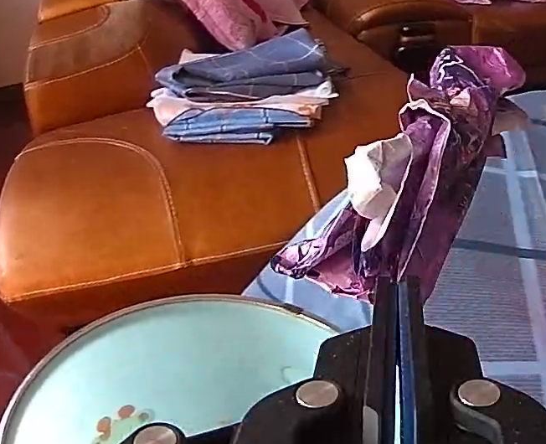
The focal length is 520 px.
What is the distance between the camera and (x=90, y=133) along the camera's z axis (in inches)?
41.33

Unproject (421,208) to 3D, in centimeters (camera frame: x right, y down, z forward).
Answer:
(3.6, -0.3, 12.1)

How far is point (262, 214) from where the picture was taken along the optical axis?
0.869 metres

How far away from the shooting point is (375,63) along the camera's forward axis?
4.242 feet

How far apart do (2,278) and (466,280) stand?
815 millimetres

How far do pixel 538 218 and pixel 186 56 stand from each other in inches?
41.92

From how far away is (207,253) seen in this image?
0.846 m

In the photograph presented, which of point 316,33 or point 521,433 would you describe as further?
point 316,33

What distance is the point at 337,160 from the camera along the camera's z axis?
91.1cm

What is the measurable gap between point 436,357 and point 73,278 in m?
0.829

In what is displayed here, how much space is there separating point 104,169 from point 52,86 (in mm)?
341

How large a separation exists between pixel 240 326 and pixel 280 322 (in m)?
0.028

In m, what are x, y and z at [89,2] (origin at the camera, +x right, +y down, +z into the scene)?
(-0.515, -0.550, 1.228)

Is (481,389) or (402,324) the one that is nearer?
(481,389)

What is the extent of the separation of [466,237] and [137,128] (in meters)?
0.844

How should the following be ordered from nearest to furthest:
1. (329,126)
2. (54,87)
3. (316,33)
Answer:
(329,126), (54,87), (316,33)

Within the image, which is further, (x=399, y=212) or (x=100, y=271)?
(x=100, y=271)

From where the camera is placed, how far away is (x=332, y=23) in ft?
6.103

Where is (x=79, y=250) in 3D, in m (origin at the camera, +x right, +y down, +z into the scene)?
(-0.334, 0.055, 0.846)

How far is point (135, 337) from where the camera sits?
0.308 meters

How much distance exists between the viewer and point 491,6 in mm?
1906

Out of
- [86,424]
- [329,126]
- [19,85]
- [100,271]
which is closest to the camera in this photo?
[86,424]

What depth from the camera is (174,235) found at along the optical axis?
2.810ft
